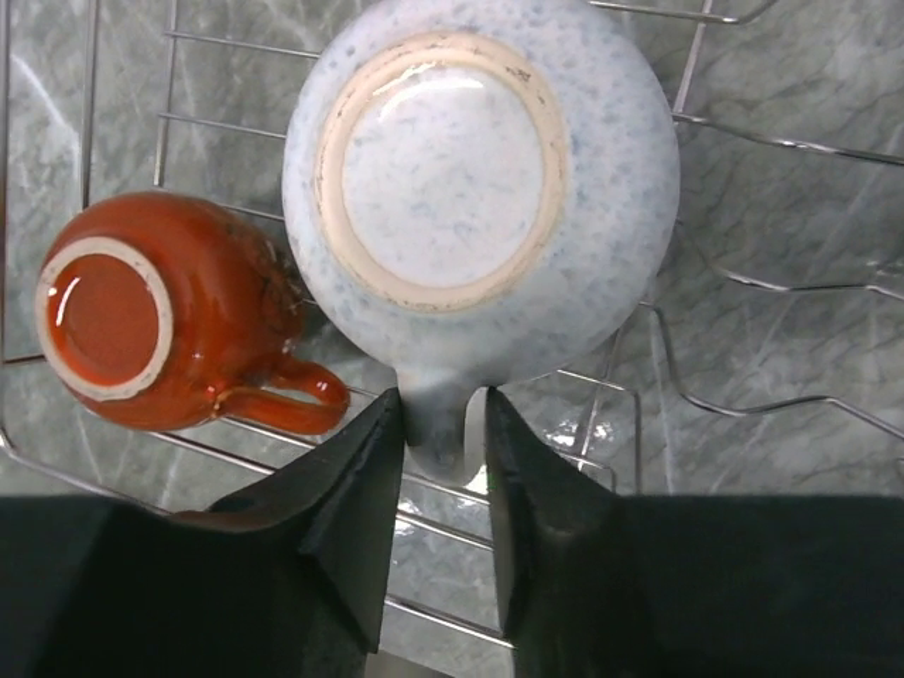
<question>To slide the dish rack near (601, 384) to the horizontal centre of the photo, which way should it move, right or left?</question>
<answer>Left</answer>
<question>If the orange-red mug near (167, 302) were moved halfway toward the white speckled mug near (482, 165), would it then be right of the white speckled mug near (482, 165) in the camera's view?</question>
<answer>No</answer>
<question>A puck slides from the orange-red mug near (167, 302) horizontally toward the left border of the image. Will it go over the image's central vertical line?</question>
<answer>No</answer>
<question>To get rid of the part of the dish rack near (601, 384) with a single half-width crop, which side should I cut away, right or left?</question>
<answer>Right</answer>
